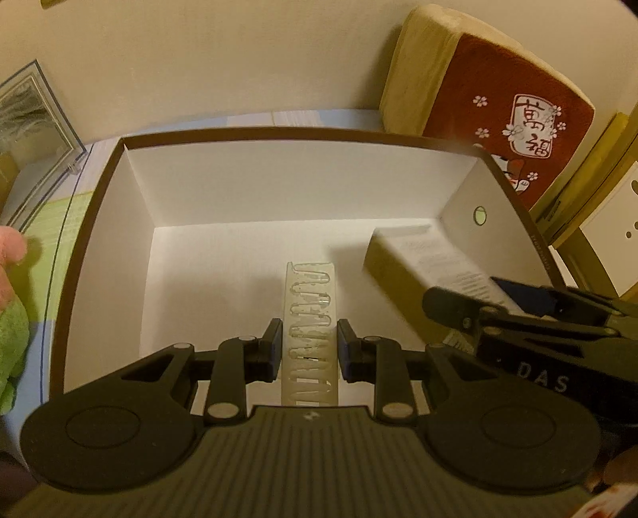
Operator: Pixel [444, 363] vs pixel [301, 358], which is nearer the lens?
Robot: pixel [444, 363]
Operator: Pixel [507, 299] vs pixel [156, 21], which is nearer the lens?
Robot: pixel [507, 299]
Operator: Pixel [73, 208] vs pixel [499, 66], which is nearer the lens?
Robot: pixel [499, 66]
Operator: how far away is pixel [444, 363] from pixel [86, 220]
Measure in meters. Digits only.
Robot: 0.202
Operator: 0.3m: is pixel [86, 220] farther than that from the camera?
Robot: no
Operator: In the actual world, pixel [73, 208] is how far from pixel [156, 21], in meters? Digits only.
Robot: 0.261
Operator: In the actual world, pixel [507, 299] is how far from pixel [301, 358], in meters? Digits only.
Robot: 0.143
